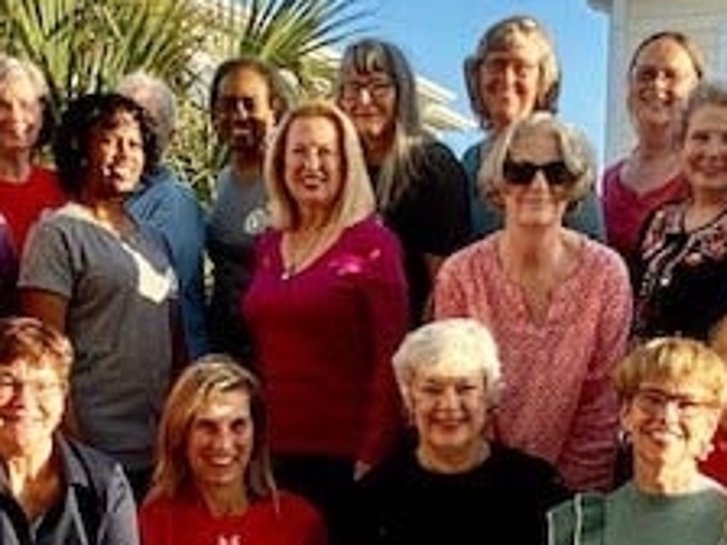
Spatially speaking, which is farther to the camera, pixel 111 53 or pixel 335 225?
pixel 111 53

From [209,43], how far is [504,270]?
5.61m

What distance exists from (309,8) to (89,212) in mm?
4966

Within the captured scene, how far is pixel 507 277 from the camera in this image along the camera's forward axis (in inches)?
126

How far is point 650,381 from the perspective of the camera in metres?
2.65

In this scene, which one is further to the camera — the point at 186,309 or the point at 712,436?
the point at 186,309

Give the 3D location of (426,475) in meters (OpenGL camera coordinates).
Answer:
(0.13, -0.42, -2.87)

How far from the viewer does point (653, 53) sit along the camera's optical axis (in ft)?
12.8

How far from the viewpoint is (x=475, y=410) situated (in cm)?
284

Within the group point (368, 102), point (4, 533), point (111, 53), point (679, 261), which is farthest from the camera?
point (111, 53)

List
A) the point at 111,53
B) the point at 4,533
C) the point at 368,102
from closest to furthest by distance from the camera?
the point at 4,533 < the point at 368,102 < the point at 111,53

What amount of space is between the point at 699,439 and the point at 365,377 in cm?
93

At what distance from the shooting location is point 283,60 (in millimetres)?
8168

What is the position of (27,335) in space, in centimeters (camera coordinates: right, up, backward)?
(-68, -13, -279)

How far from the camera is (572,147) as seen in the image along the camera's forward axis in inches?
125

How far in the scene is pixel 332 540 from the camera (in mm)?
3014

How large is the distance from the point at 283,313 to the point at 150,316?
13.9 inches

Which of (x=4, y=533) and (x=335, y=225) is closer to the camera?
(x=4, y=533)

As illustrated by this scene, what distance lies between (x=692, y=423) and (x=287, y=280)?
3.59 feet

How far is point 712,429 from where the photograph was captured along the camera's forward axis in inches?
107

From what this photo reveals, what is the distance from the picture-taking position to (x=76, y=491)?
286 cm

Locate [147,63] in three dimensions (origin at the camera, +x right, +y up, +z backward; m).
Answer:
(-1.23, 1.18, -7.97)

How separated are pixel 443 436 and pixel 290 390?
59 centimetres
